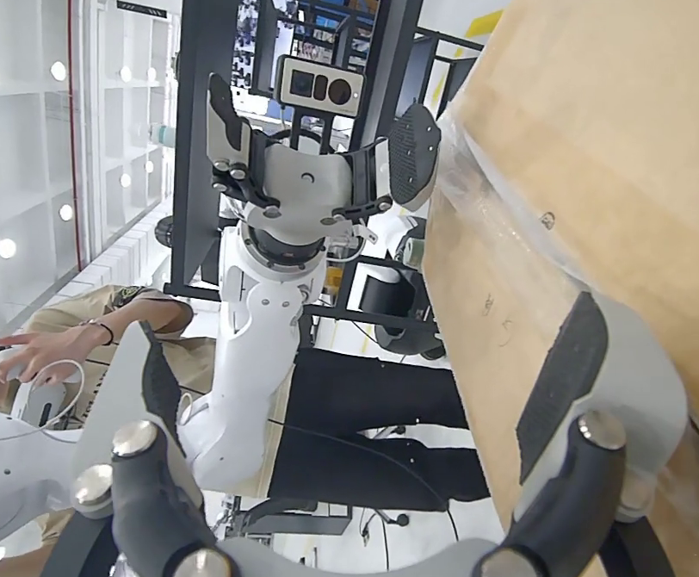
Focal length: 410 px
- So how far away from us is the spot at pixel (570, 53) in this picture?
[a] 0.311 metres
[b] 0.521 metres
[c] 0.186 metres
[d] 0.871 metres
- c
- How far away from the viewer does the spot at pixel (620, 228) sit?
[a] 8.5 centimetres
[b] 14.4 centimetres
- b
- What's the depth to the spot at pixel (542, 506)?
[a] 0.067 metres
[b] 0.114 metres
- a
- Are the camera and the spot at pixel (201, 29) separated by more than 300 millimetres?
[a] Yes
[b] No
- a
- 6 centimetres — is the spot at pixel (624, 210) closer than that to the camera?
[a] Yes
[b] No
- b
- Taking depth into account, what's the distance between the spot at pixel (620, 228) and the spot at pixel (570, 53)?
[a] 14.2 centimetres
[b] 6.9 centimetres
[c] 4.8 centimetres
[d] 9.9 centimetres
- d
